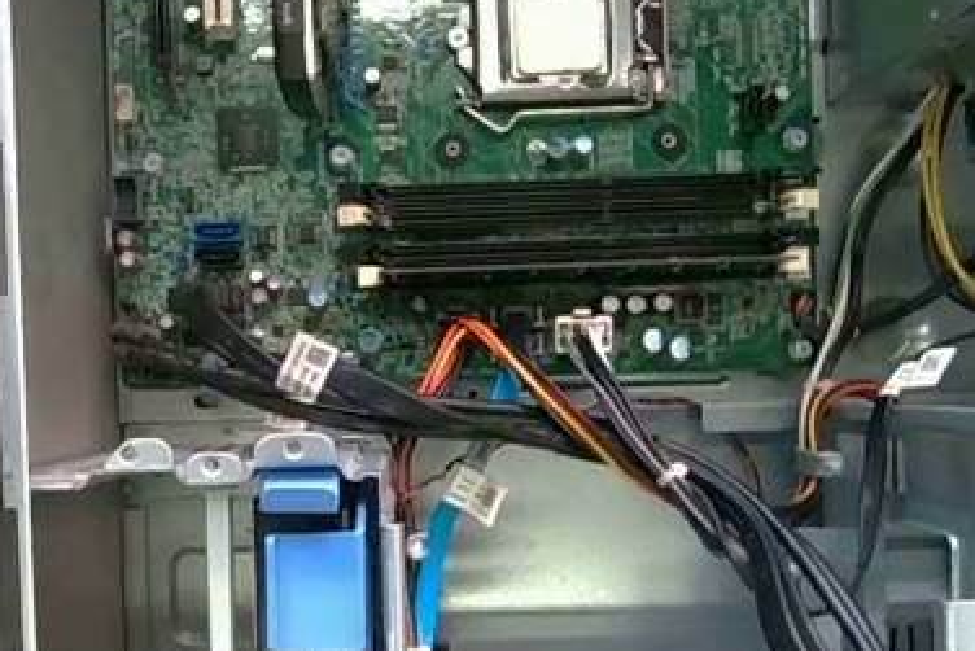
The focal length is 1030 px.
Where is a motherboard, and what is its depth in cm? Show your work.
Pixel: (457, 37)
Edge pixels: (112, 79), (810, 79)
Span in the image = 810 - 112 = 698 px
Actual span ~ 24.3 cm
Distance from the camera = focal length * actual span / span in the image = 1030 * 24.3 / 698 = 35.9 cm
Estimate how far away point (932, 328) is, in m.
0.359
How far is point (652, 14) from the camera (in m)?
0.352
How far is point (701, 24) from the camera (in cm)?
35.3
